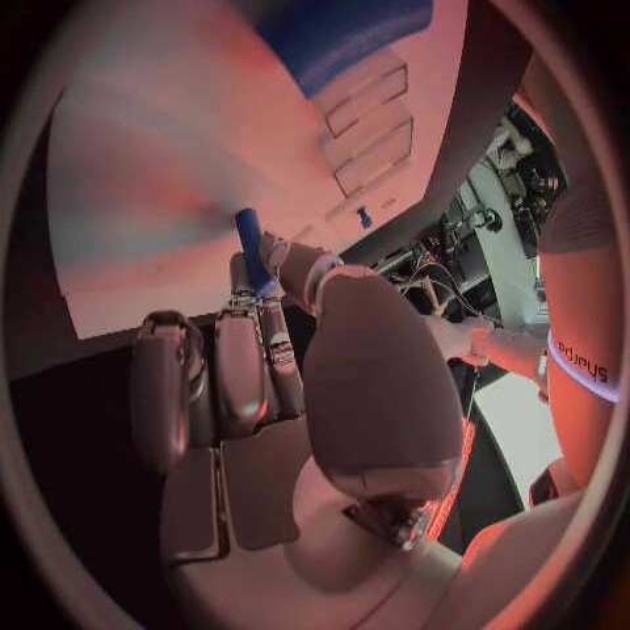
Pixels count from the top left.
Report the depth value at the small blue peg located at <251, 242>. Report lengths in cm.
11.3 cm.
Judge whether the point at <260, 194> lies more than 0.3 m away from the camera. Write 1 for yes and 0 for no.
0
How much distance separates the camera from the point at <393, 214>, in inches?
11.1 in.
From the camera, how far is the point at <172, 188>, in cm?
7.2 cm.
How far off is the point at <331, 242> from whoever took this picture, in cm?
26.0 cm.
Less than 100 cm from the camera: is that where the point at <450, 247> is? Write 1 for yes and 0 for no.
1
